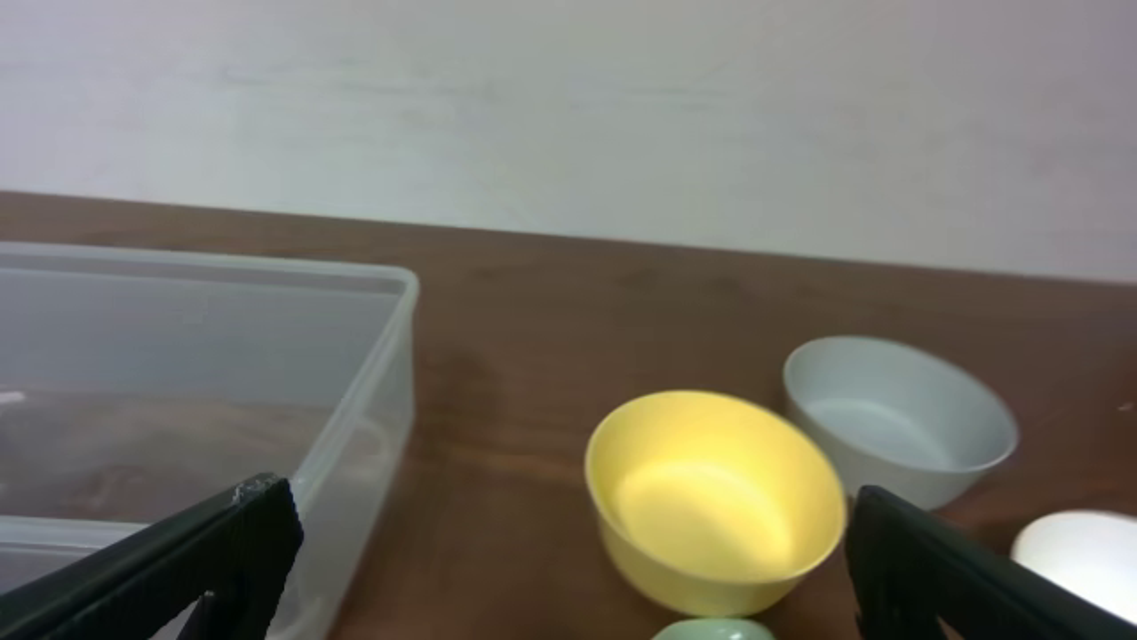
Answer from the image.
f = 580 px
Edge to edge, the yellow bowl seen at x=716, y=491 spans 4.6 inches.
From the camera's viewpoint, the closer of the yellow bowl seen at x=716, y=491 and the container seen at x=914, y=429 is the yellow bowl.
